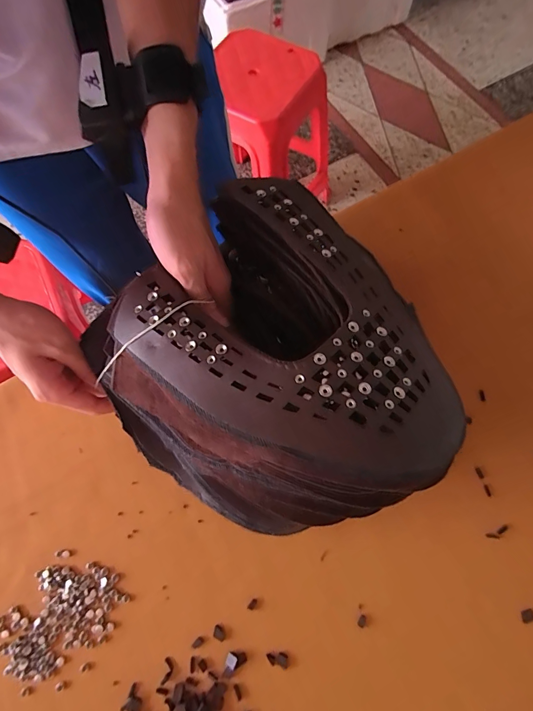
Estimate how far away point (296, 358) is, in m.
0.229
